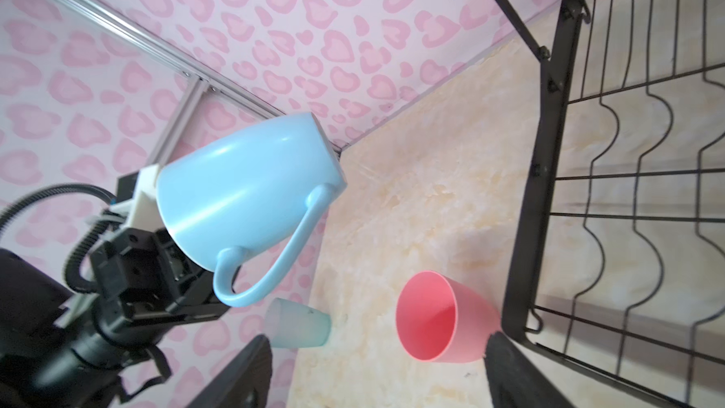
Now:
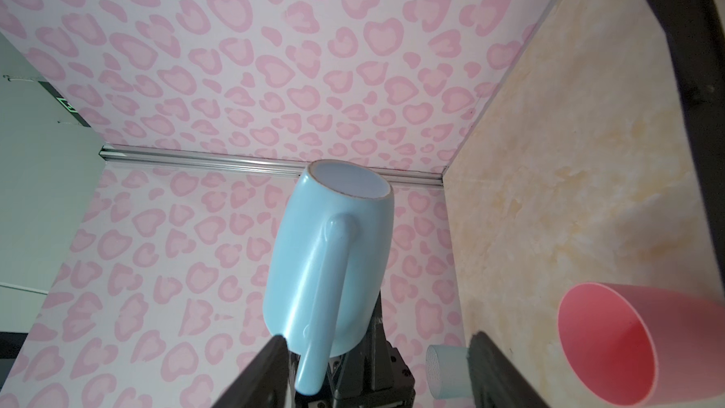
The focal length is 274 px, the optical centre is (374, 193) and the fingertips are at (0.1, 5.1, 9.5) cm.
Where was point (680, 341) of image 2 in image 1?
[470, 322]
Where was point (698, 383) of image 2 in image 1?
[468, 350]
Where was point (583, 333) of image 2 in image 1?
[413, 307]
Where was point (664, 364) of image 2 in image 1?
[457, 335]
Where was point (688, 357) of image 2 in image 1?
[470, 333]
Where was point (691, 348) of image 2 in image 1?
[474, 328]
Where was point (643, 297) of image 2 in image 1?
[460, 290]
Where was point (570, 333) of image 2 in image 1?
[405, 306]
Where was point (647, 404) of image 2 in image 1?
[436, 361]
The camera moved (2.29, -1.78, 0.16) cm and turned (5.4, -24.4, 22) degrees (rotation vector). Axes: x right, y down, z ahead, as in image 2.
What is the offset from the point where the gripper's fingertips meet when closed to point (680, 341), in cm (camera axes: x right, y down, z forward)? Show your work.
Same point in image 1: (470, 322)
Lens distortion: small, but non-square pixels can throw off triangulation
Estimated depth ≈ 17.9 cm
Right of the camera ≈ 20.1 cm
Down from the camera ≈ 9.0 cm
From the fingertips = (right, down, depth) - fingertips = (20.1, 9.0, 17.9) - (0.1, 5.1, 9.5) = (20.0, 3.9, 8.4) cm
Would closing now pinch that exact spot? no
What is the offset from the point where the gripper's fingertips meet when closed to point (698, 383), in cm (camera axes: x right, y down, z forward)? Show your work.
Same point in image 1: (468, 350)
Lens distortion: small, but non-square pixels can throw off triangulation
Estimated depth ≈ 17.8 cm
Right of the camera ≈ 21.1 cm
Down from the camera ≈ 11.5 cm
From the fingertips = (right, down, depth) - fingertips = (21.1, 11.5, 17.8) - (0.1, 5.1, 9.5) = (21.0, 6.4, 8.3) cm
Would closing now pinch that exact spot? no
